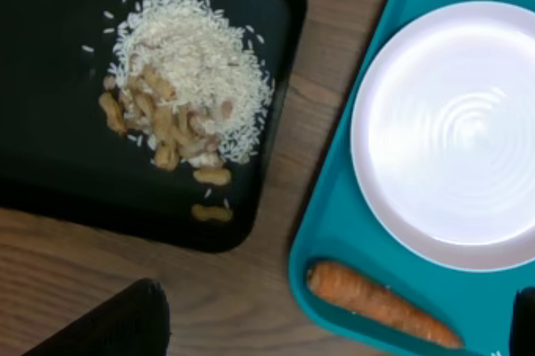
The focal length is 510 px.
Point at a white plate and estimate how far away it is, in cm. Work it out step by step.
Pixel: (482, 126)
Opposite edges: (481, 2), (481, 270)
Size in the image = 270 - 2 = 268 px
True size ≈ 18.8 cm
Depth = focal length × true size / size in the image = 510 × 18.8 / 268 = 35.8 cm
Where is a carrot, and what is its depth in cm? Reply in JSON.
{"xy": [334, 283], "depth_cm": 33.6}
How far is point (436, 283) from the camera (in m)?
0.371
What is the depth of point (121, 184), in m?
0.347
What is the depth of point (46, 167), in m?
0.343
